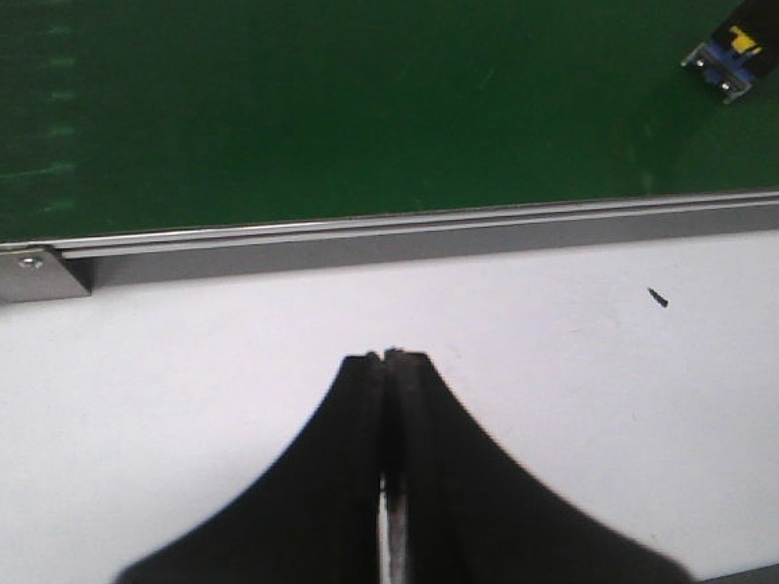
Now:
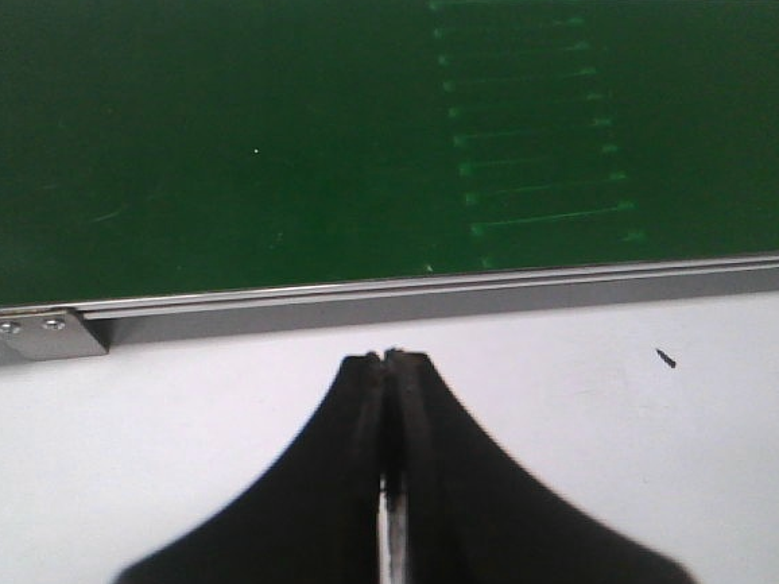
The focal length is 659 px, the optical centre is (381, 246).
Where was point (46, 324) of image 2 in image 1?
[23, 262]
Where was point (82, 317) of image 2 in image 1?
[61, 256]
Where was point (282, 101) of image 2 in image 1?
[266, 26]
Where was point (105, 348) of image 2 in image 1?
[86, 288]
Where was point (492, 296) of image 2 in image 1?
[485, 234]
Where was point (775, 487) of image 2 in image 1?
[764, 423]
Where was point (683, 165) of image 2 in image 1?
[686, 97]
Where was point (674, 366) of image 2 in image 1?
[666, 305]
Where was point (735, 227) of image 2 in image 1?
[737, 161]
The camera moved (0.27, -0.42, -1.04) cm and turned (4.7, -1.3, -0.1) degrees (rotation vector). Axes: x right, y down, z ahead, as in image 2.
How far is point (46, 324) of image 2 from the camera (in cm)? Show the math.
In image 1: (23, 262)
Lens distortion: small
Corrected for the turn = (23, 262) rotated by (-4.7, 1.3, 0.1) degrees = (40, 315)
Disparity in y = 315 − 324 = -9 px, too small to triangulate
Estimated depth ≈ 25.6 cm
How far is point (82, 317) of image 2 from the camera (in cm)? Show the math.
In image 1: (61, 256)
Lens distortion: small
Corrected for the turn = (61, 256) rotated by (-4.7, 1.3, 0.1) degrees = (78, 309)
Disparity in y = 309 − 317 = -8 px, too small to triangulate
Estimated depth ≈ 26.1 cm
